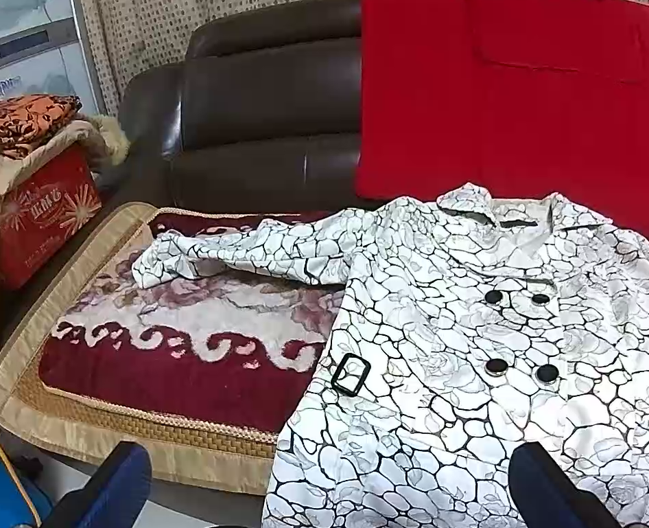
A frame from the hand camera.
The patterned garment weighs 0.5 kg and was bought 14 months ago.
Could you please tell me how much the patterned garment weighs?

The patterned garment weighs 0.5 kg.

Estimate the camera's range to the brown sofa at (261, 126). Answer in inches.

36.4 in

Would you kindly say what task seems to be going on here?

The gripper seems to be about to fold or arrange a garment laid out on a sofa.

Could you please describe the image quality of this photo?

Slightly soft and grainy.

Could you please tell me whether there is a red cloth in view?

Yes, there is a red cloth in view.

